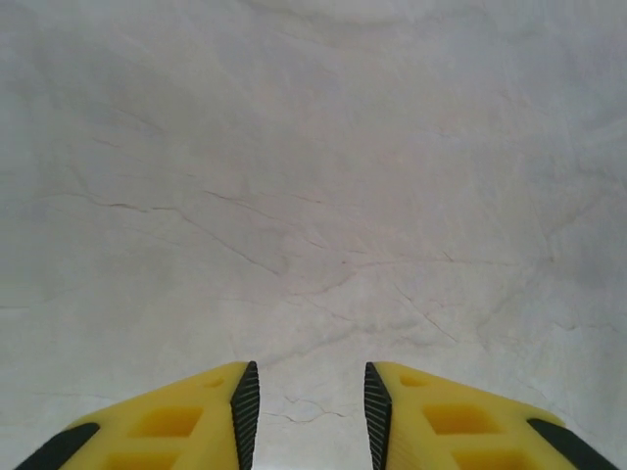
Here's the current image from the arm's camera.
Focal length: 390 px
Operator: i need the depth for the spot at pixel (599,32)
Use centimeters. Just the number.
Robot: 32
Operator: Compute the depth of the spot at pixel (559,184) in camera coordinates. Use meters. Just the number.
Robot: 0.29
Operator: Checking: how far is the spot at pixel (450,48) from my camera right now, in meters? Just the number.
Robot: 0.26
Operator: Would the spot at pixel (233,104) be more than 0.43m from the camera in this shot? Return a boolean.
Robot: False
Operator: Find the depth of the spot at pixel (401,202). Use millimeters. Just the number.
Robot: 231
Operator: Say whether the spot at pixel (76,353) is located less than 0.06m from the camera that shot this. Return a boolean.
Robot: False
